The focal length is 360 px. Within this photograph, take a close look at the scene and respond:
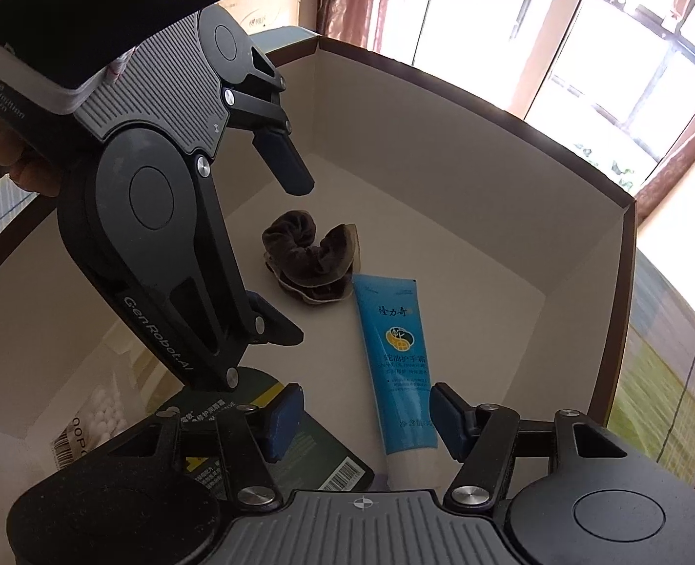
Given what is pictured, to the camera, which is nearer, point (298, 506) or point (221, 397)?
point (298, 506)

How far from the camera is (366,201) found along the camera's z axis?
29.2cm

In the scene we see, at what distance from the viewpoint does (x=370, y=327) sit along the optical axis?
8.71 inches

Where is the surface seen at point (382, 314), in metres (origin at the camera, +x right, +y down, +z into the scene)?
(0.022, 0.020, 0.227)

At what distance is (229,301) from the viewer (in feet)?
0.395

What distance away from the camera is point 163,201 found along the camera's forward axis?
0.093 meters

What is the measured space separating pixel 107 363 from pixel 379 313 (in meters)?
0.184

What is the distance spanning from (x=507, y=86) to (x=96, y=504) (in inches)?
67.46

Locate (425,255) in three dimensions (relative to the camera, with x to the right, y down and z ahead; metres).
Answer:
(0.058, -0.020, 0.269)

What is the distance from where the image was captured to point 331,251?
0.221 meters

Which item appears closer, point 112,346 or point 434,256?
point 112,346

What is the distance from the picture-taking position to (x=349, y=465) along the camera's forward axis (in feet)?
0.596

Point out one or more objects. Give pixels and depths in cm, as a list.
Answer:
- dark green packet (314, 458): 17.8 cm
- blue hand-cream tube (398, 355): 20.7 cm
- dark brown scrunchie (310, 253): 22.2 cm
- brown-rimmed cardboard box (461, 170): 23.8 cm

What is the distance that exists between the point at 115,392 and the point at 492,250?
0.882 ft

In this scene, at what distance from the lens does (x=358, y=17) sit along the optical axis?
3.793 feet

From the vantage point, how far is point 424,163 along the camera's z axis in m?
0.254

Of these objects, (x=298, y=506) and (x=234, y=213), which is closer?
(x=298, y=506)

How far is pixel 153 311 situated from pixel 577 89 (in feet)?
5.734
